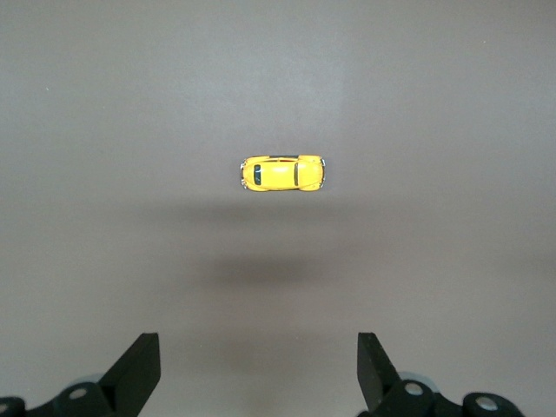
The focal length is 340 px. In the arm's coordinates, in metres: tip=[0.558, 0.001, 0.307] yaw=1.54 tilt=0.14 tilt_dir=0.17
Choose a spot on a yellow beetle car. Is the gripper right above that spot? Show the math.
Yellow beetle car: at (269, 173)
Where the gripper would land: (266, 206)
Error right in the picture ≈ 0.006 m
Error up in the picture ≈ 0.049 m
Picture right, in the arm's axes = (cos(yaw), sin(yaw)) = (cos(1.54), sin(1.54)) = (0.031, 1.000)
Picture up, in the arm's axes = (-sin(yaw), cos(yaw)) = (-1.000, 0.031)
Move = error right × picture right + error up × picture up = 0.006 × (0.031, 1.000) + 0.049 × (-1.000, 0.031) = (-0.049, 0.008) m
Goal = tip + move = (0.558, 0.001) + (-0.049, 0.008) = (0.509, 0.009) m
Length of the move = √((-0.049)² + 0.008²) = 0.050 m
Lined up (within 0.02 m)? 0.050 ≥ 0.02, so no
